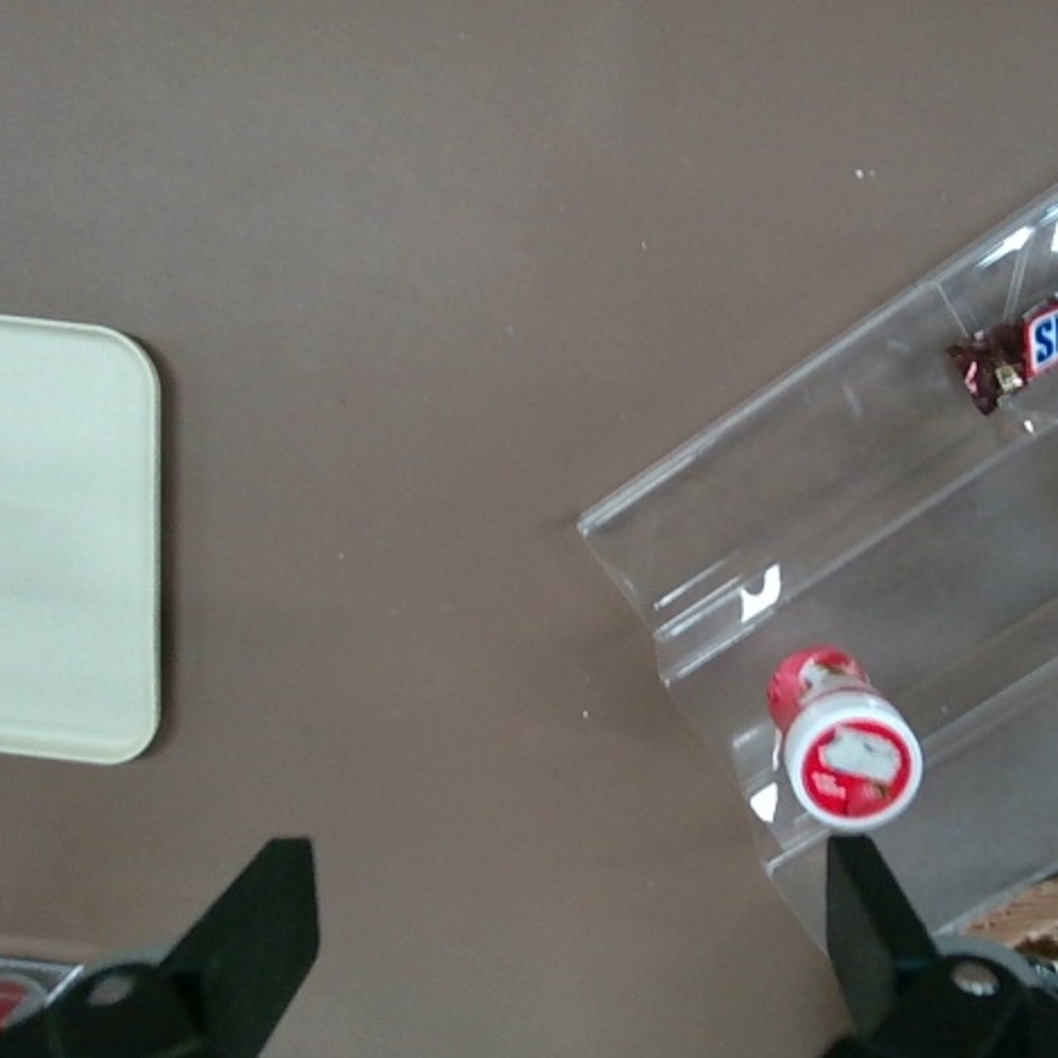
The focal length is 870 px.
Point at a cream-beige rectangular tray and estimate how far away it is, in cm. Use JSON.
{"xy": [28, 487], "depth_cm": 51.0}
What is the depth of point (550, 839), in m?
0.55
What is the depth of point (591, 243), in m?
0.48
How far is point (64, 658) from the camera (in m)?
0.53
